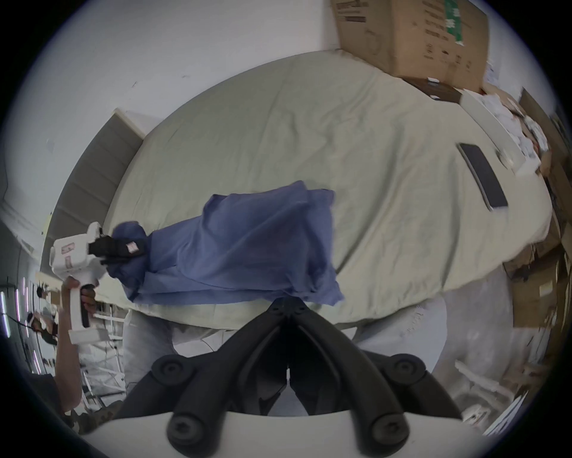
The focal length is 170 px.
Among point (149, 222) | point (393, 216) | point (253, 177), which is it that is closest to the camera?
point (393, 216)

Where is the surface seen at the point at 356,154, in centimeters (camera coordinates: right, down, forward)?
(11.7, -12.5, 24.9)

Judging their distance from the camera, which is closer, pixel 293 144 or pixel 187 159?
pixel 293 144

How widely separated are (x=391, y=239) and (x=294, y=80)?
57.9 centimetres

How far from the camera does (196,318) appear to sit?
223 mm

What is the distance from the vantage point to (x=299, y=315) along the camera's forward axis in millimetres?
82

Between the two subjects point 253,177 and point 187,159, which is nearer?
point 253,177

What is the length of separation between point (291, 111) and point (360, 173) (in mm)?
245

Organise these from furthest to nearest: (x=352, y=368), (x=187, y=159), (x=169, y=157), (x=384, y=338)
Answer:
(x=169, y=157) > (x=187, y=159) > (x=384, y=338) > (x=352, y=368)

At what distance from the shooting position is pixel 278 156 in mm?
291

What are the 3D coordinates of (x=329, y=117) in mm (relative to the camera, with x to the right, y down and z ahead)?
(93, -238, 301)

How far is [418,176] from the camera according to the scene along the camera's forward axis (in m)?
0.20

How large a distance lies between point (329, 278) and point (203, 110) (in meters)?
0.78

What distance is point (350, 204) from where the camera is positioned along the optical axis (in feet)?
0.72

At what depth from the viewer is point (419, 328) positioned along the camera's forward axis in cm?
13.9

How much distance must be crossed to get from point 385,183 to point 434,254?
0.12 m

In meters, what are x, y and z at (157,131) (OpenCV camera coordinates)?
(-0.809, -0.619, 0.745)

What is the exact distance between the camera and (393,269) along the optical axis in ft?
0.57

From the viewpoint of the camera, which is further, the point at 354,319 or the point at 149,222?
the point at 149,222

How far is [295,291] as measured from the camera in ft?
0.60

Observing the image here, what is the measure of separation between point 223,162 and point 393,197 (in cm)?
32.9

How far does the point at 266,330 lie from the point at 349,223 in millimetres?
176

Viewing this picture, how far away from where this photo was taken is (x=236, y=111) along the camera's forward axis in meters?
0.43
